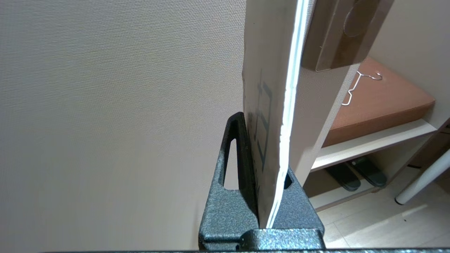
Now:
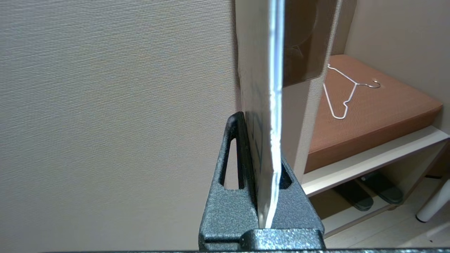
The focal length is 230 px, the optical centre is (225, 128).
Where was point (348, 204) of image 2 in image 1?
[337, 184]
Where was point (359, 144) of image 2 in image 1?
[358, 130]
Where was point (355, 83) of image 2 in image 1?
[360, 74]
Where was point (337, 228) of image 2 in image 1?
[325, 205]
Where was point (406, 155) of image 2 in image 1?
[397, 143]
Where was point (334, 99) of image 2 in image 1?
hidden
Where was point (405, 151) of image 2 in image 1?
[397, 140]
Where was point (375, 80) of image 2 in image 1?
[378, 73]
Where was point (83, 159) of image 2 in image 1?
[172, 113]
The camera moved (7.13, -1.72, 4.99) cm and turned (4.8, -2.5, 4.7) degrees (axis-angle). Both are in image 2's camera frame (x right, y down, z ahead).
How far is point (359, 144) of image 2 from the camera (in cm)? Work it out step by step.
Match in image 1: (358, 130)
Lens distortion: small
Without the rotation = (358, 130) rotated by (-4.8, 2.5, -4.7) degrees = (373, 138)
Parallax in x = 373 - 359 = 14 px
Pixels from centre = 373 - 225 = 148 px
Depth = (focal length * move right - pixels from centre * move ahead) / parallax = (230 * 7.13 - 148 * 4.99) / 14 = (1639.9 - 738.52) / 14 = 901.38 / 14 = 64.4 cm
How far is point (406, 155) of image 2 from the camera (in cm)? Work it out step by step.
Match in image 1: (397, 143)
Lens distortion: small
Without the rotation = (397, 143) rotated by (-4.8, 2.5, -4.7) degrees = (416, 148)
Parallax in x = 416 - 406 = 10 px
Pixels from centre = 416 - 225 = 191 px
Depth = (focal length * move right - pixels from centre * move ahead) / parallax = (230 * 7.13 - 191 * 4.99) / 10 = (1639.9 - 953.09) / 10 = 686.81 / 10 = 68.7 cm
